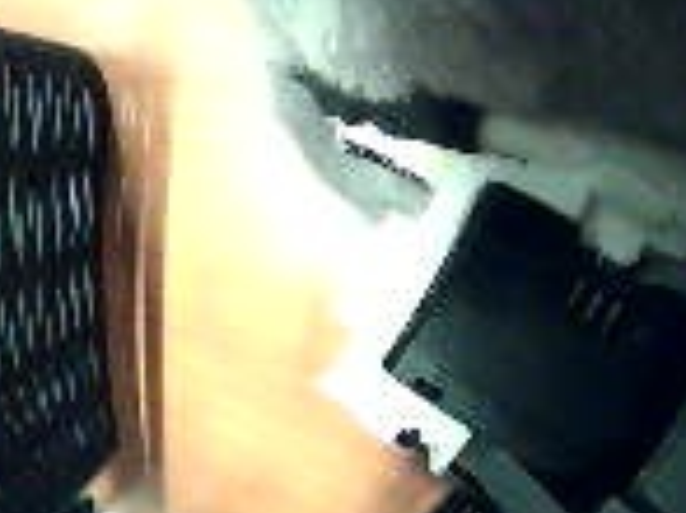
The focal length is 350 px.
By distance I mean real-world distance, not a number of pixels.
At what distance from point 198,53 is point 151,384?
155mm

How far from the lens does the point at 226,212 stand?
122 millimetres

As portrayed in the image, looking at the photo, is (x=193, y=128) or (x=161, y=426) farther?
(x=161, y=426)

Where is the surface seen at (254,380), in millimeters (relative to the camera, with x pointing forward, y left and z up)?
(135, 36, -51)

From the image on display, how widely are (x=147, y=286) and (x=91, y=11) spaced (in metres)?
0.138

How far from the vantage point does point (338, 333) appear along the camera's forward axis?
4.75 inches

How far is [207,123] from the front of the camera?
0.381 feet

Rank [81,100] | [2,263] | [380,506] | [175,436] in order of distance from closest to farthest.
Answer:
[2,263], [81,100], [380,506], [175,436]

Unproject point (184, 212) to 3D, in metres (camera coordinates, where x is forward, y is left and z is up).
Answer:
(0.126, 0.061, 0.018)

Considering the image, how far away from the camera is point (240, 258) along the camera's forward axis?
12.4 centimetres

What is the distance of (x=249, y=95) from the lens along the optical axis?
0.361 ft

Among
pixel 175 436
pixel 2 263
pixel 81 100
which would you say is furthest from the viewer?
pixel 175 436

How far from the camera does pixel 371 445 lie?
0.419ft

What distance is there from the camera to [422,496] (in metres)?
0.127

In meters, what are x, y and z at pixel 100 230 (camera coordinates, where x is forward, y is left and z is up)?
(0.139, 0.112, 0.014)

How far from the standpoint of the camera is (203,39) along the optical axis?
4.29 inches

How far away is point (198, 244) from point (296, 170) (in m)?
0.050

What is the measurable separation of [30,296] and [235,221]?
0.090m

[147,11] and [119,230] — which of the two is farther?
[119,230]

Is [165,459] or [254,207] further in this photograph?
[165,459]

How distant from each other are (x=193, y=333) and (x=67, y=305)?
6.1 centimetres

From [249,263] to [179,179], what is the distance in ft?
0.143

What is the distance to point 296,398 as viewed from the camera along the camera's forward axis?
13.2 centimetres
